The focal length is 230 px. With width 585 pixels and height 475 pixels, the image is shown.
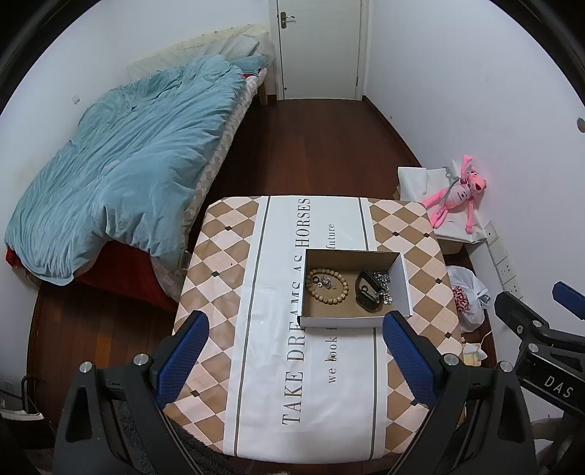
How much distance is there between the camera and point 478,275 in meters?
0.77

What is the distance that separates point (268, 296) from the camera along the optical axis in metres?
0.41

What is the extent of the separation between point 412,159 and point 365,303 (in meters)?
1.37

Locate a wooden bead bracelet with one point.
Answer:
(338,296)

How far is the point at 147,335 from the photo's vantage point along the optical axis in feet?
2.55

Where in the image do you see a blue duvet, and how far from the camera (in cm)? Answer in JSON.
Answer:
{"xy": [121, 172], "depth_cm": 40.5}

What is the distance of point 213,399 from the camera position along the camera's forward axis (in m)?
0.30

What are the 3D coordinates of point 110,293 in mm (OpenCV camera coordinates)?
(-963, 238, 870)

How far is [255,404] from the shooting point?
0.993ft

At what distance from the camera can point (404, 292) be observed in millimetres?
339

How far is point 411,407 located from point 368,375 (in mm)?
109

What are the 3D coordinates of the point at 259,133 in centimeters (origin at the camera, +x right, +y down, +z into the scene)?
(-27.7, -92.5, 162.2)

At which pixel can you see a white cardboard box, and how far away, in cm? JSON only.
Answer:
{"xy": [351, 320], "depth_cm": 32.7}

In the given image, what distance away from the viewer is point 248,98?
1.11 metres

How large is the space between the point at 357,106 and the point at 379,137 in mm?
722

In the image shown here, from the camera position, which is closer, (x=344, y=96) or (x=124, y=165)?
(x=124, y=165)

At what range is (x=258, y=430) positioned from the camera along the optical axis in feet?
0.90

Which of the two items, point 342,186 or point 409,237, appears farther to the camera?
point 342,186

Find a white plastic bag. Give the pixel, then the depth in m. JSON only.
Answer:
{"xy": [468, 296], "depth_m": 0.629}

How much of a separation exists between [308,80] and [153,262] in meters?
2.31

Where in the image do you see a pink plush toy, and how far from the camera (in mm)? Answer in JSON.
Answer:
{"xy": [457, 190], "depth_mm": 760}

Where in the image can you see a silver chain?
(385,283)
